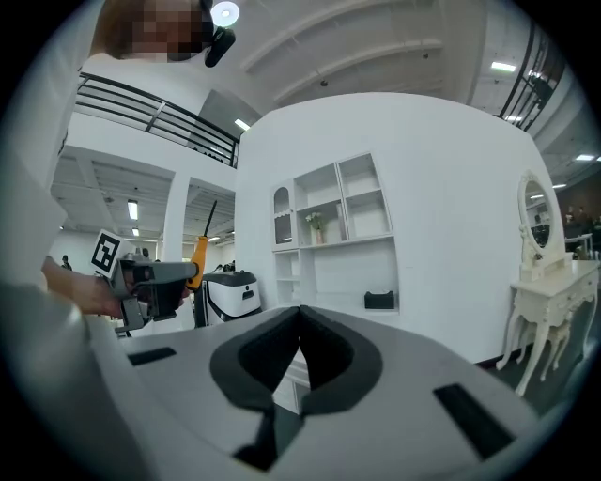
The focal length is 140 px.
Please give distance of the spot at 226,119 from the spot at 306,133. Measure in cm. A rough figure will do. 334
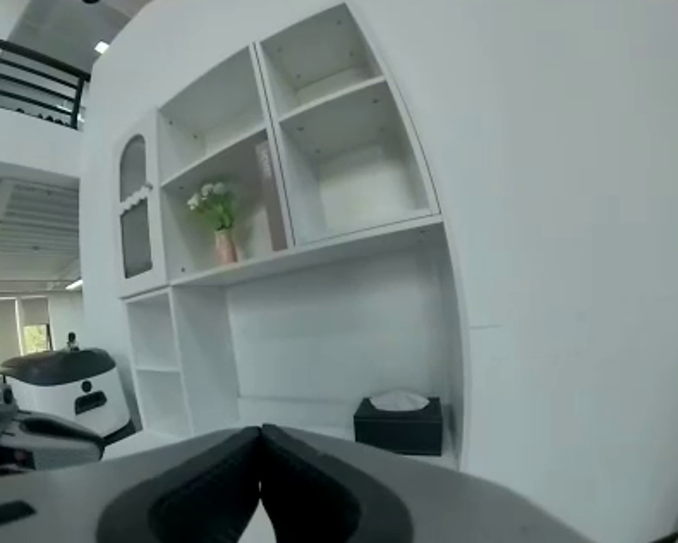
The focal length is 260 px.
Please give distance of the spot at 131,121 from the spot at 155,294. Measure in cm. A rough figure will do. 120
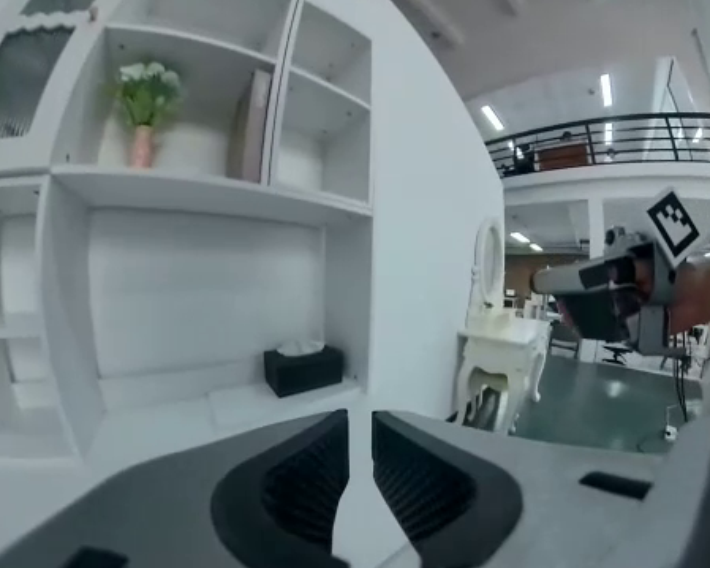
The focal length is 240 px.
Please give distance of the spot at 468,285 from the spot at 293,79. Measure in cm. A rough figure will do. 149
